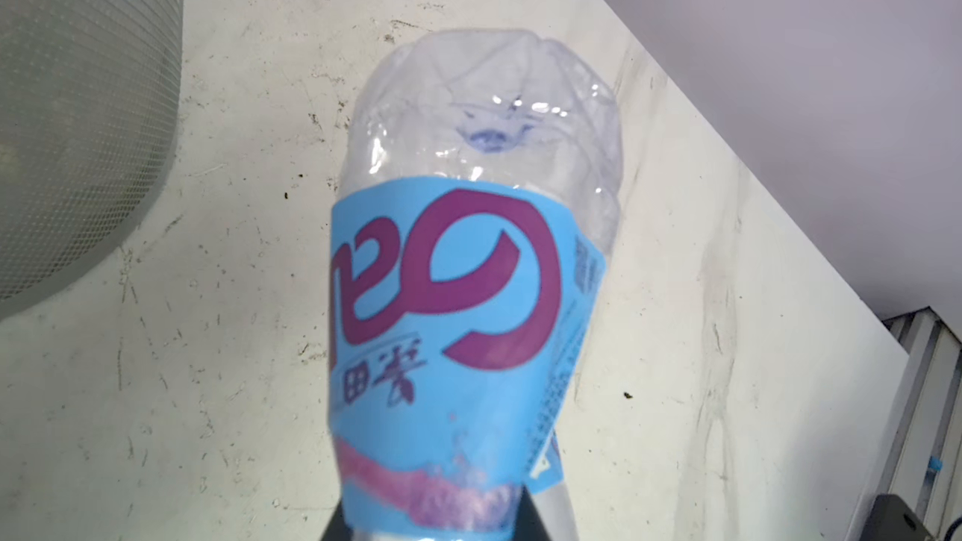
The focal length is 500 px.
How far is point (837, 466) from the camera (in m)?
0.349
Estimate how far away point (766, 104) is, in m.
0.504
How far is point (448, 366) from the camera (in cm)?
7.2
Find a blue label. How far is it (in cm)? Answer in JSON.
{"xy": [468, 269], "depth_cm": 7.6}
